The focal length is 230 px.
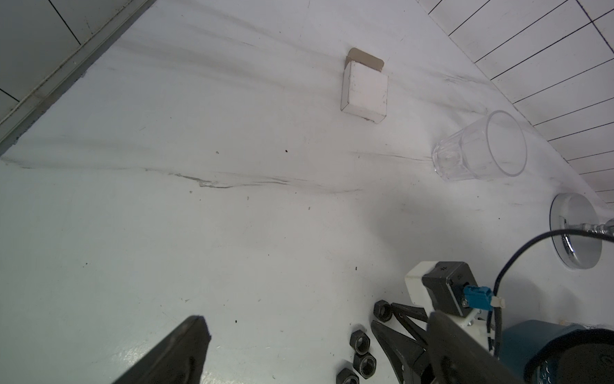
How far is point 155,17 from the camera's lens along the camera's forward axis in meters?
0.245

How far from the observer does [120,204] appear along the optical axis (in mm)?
213

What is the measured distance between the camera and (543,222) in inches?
18.23

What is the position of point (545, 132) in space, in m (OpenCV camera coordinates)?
(0.520, -0.123, 0.504)

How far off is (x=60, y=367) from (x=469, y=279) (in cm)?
34.5

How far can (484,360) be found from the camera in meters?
0.066

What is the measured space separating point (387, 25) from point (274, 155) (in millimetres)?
285

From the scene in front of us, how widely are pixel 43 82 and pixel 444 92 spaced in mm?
536

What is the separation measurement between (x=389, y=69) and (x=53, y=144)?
1.338ft

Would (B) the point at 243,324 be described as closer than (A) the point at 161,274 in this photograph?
No

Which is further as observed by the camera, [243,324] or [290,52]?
[290,52]

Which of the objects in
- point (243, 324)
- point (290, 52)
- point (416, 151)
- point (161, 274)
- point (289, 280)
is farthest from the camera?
point (416, 151)

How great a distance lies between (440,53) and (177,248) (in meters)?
0.496

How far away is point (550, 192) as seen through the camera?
48.8 centimetres

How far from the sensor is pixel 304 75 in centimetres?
30.2

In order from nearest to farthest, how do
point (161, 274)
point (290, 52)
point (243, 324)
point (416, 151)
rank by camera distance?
1. point (161, 274)
2. point (243, 324)
3. point (290, 52)
4. point (416, 151)

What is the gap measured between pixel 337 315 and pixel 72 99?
0.336 meters

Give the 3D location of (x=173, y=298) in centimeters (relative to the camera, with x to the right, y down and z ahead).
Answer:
(-12.5, 9.4, 21.8)

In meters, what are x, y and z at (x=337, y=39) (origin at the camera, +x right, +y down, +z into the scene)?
(0.044, -0.203, 0.330)

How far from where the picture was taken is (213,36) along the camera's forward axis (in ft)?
0.868

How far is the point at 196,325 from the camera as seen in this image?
0.294ft

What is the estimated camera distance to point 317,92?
306 mm

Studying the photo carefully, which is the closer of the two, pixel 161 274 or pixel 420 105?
pixel 161 274
